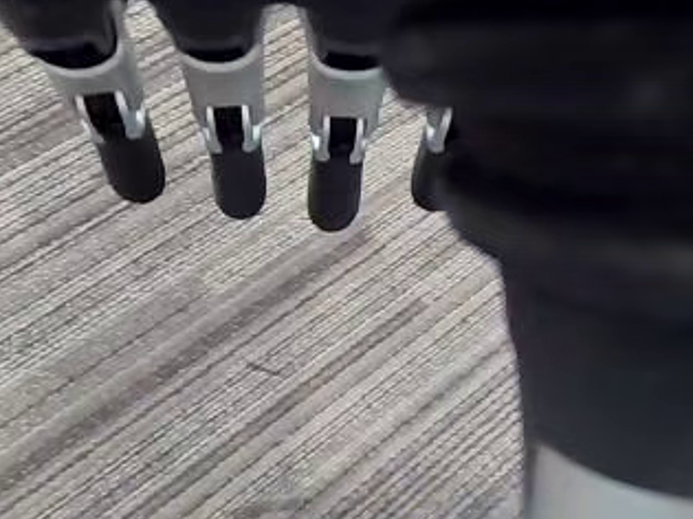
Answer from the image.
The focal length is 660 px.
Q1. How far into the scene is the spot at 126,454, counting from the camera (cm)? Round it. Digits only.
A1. 43

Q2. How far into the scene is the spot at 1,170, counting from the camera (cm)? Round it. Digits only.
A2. 45

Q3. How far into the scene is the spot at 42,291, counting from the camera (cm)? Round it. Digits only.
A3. 44

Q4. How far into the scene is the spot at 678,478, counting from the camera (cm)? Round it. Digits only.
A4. 6

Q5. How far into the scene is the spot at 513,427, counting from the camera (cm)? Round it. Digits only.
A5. 51

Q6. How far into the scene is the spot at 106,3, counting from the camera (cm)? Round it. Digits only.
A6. 8

